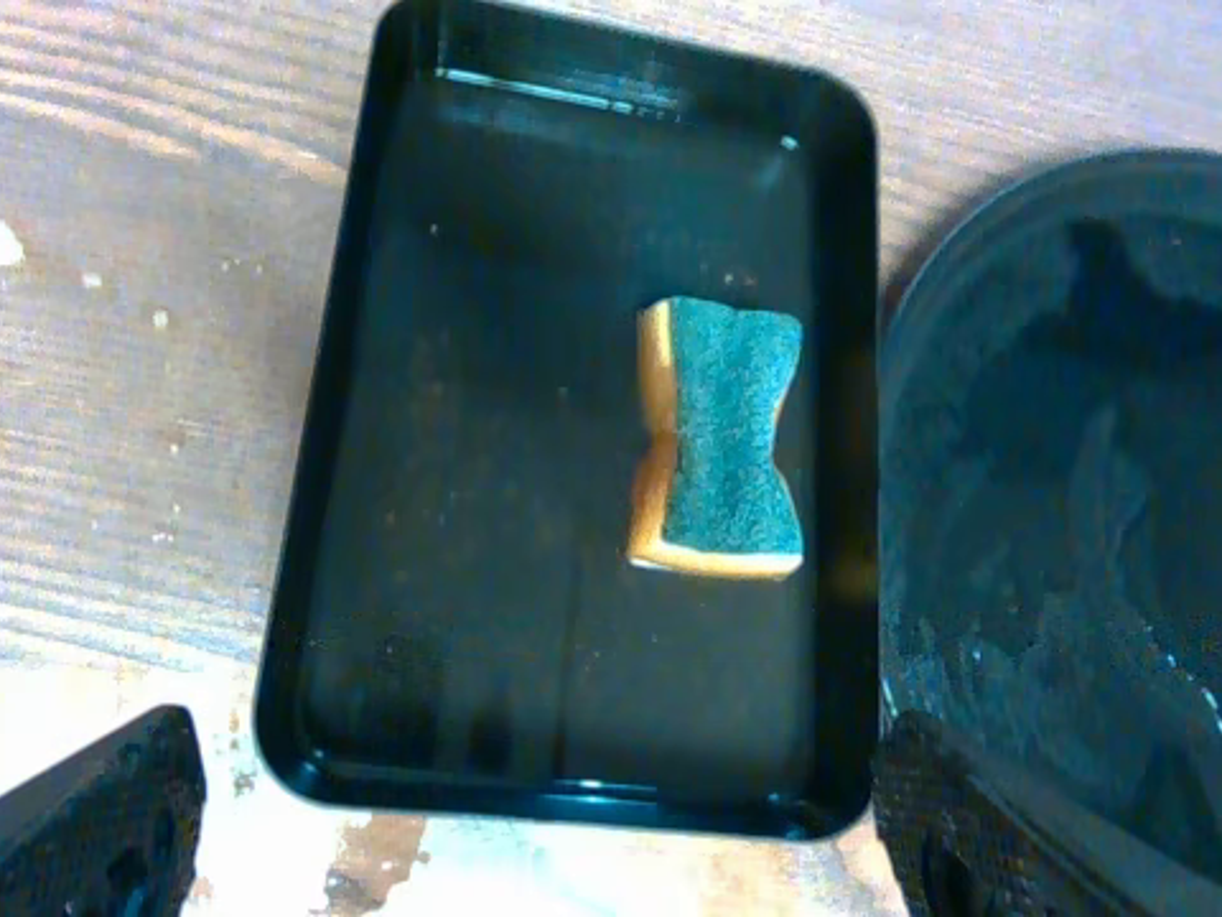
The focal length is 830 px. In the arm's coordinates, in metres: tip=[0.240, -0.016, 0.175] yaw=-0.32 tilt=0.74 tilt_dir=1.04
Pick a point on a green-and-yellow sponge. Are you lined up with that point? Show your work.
Green-and-yellow sponge: at (719, 355)
Going straight down, the gripper lands at: (433, 710)
Gap right in the picture ≈ 0.092 m
Gap up in the picture ≈ 0.118 m
Picture right, in the arm's axes = (cos(yaw), sin(yaw)) = (cos(-0.32), sin(-0.32)) = (0.949, -0.315)
Picture up, in the arm's axes = (-sin(yaw), cos(yaw)) = (0.315, 0.949)
Move = gap right × picture right + gap up × picture up = 0.092 × (0.949, -0.315) + 0.118 × (0.315, 0.949) = (0.124, 0.083) m
Target = tip + move = (0.240, -0.016) + (0.124, 0.083) = (0.364, 0.067) m
Length of the move = √(0.124² + 0.083²) = 0.149 m
Lined up (within 0.02 m)? 0.149 ≥ 0.02, so no
